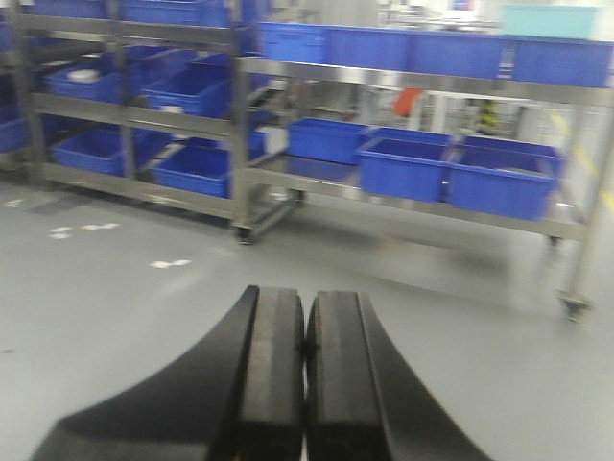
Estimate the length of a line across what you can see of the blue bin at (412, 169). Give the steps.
Physical span: about 34.2 cm
Endpoints: (361, 168), (445, 171)
Apparent span = sqrt((445 - 361)^2 + (171 - 168)^2) = 84 px
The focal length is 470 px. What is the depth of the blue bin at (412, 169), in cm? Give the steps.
Distance = focal length * physical span / apparent span = 470 * 34.2 / 84 = 191.4 cm
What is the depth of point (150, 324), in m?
1.74
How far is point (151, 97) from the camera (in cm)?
252.2
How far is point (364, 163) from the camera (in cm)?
201.0
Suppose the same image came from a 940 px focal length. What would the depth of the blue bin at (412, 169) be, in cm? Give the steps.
Distance = focal length * physical span / apparent span = 940 * 34.2 / 84 = 382.7 cm
